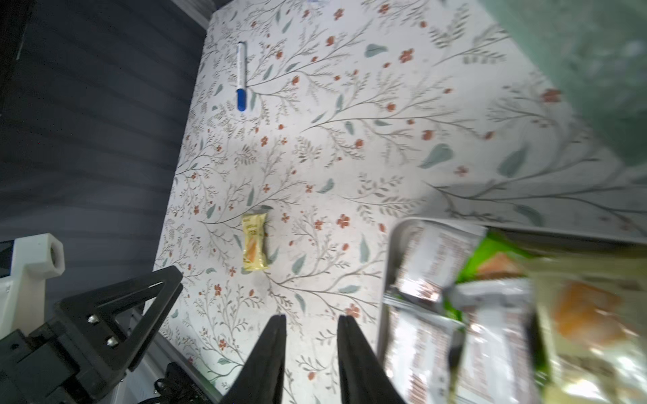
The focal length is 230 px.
### need distance the box near <390, 323> to pixel <196, 167>
482 mm

### Give the depth of pixel <196, 167> relative to the camera.
507 mm

### Which is further off, pixel <135, 119> or pixel <472, 389>?
pixel <135, 119>

### Find which of pixel <410, 89> and the box near <390, 323> lies farther from the camera.
pixel <410, 89>

### which of pixel <313, 392> and pixel <59, 340> does the camera see from farther away
pixel <313, 392>

### What's the depth to pixel <179, 237>?
492 mm

### how far between pixel <179, 237> and pixel <313, 392>
392 mm

